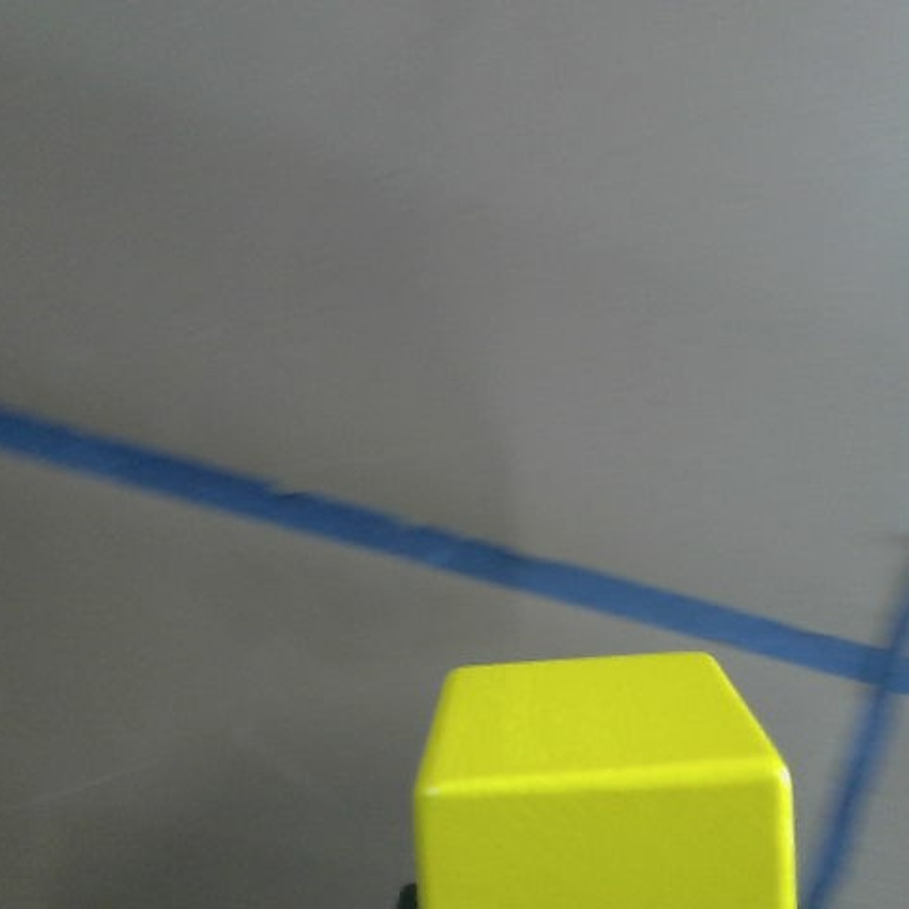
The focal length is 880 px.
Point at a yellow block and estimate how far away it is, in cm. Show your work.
Location: (605, 781)
Edges: (417, 781), (788, 781)
Size in the image = 788 − 417 = 371 px
Actual size ≈ 5.2 cm
Distance from the camera = focal length × actual size / size in the image = 880 × 5.2 / 371 = 12.3 cm
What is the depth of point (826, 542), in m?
0.24
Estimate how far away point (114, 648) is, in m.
0.21
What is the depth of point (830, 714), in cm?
23.8
